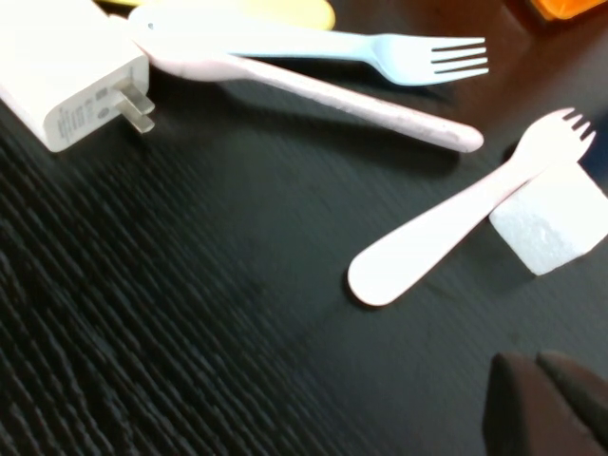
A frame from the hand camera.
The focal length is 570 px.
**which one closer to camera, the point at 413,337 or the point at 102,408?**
The point at 102,408

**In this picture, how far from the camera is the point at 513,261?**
Approx. 0.246 m

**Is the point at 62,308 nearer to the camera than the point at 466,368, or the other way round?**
The point at 62,308

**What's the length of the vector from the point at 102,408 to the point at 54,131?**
Approx. 0.096 m

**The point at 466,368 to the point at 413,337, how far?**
Approx. 0.023 m

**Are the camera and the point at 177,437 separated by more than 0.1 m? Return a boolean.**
True

